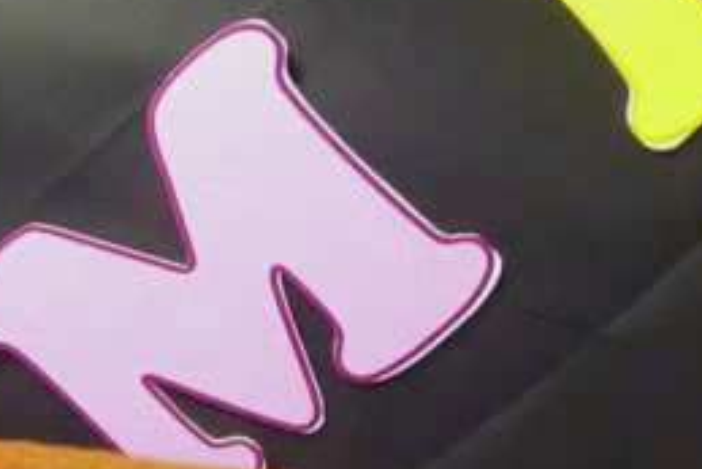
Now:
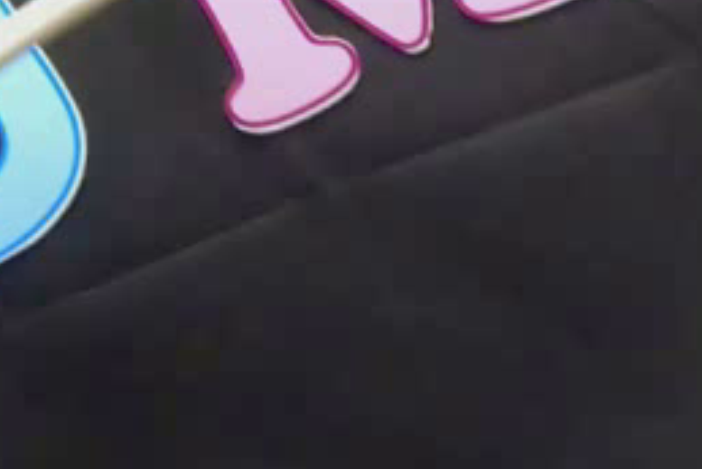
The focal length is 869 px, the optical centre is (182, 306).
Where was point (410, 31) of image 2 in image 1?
[303, 412]
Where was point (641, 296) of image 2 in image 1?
out of view
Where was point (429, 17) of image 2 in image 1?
[317, 393]
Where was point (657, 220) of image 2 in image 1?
out of view
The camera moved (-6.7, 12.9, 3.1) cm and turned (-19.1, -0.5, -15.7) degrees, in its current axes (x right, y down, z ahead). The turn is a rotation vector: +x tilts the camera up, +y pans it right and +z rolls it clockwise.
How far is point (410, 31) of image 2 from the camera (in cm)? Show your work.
Same point in image 1: (303, 412)
Lens distortion: too large to triangulate
Estimated depth ≈ 58.9 cm
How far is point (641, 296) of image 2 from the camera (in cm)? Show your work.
Same point in image 1: out of view, so can't triangulate
Estimated depth ≈ 62.7 cm
